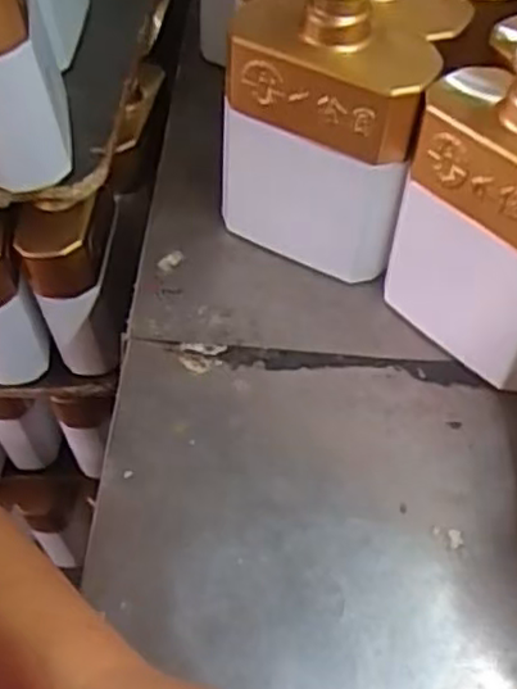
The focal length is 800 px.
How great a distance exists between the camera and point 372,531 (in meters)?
0.39

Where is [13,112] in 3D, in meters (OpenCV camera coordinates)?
(-0.151, -0.141, 0.501)

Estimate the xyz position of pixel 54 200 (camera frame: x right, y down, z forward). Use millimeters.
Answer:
(-139, -96, 550)

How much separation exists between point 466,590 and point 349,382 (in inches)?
5.44

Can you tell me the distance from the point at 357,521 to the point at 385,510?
16mm

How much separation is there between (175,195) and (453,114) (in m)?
0.21

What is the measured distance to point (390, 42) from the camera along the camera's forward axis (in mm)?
447

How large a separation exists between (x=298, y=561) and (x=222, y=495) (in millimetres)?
52

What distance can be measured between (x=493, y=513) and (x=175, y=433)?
0.558 ft

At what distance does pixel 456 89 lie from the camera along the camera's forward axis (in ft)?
1.37

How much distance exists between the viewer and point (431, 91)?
414 mm

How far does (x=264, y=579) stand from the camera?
1.230 feet

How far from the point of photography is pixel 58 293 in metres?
0.59

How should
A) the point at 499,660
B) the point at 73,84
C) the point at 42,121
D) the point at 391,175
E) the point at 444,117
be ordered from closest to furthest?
the point at 499,660 < the point at 444,117 < the point at 391,175 < the point at 42,121 < the point at 73,84

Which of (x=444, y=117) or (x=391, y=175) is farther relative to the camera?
(x=391, y=175)

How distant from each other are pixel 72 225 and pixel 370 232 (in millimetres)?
223

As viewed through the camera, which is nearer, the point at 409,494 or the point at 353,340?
the point at 409,494

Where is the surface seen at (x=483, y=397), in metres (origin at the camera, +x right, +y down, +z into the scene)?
(0.126, 0.031, 0.457)

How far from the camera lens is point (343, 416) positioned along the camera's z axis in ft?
1.46

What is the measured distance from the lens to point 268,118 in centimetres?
46.1

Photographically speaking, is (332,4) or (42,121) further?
(42,121)

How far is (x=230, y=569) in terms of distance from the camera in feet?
1.24

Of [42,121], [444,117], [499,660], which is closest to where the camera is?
[499,660]
